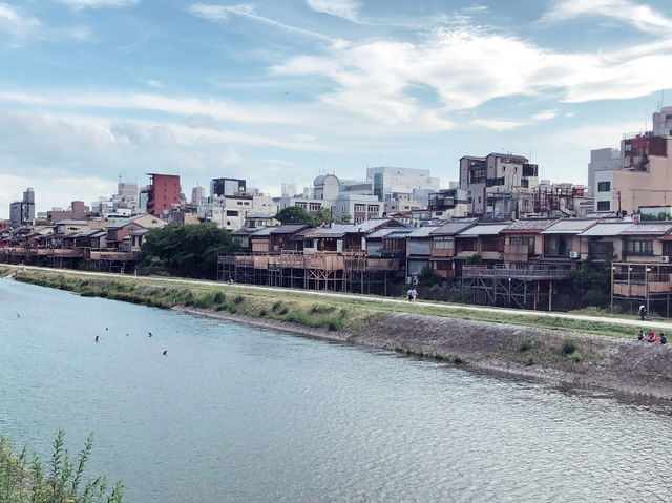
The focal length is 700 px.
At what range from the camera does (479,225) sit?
62.8 metres

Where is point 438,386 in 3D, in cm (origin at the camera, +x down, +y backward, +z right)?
(626, -3244, 473)

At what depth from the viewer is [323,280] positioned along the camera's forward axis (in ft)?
234

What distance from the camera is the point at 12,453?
20969 mm

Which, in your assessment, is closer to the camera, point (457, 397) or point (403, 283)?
point (457, 397)

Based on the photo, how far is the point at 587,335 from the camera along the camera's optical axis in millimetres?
36281

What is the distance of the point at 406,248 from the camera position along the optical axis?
67.6 meters

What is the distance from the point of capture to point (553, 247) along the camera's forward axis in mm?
55062

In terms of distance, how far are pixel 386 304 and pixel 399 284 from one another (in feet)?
48.1

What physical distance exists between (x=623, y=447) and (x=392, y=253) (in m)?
46.1

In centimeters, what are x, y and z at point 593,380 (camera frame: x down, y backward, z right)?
(608, -3306, 1214)

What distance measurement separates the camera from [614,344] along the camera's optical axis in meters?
34.4

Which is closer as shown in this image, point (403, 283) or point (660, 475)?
point (660, 475)

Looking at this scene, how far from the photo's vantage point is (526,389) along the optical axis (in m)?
32.4

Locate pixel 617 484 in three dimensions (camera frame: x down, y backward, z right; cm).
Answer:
(690, -2078, 835)

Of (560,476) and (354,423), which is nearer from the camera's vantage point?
(560,476)

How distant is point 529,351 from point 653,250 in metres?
16.3

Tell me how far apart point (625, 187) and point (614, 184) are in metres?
1.42

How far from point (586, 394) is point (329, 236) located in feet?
155

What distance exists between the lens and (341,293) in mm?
64438

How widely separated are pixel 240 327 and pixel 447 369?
20.6 m

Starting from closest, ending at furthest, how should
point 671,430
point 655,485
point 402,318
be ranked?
1. point 655,485
2. point 671,430
3. point 402,318

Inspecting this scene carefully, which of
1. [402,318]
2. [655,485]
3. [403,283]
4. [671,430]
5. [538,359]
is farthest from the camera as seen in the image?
[403,283]
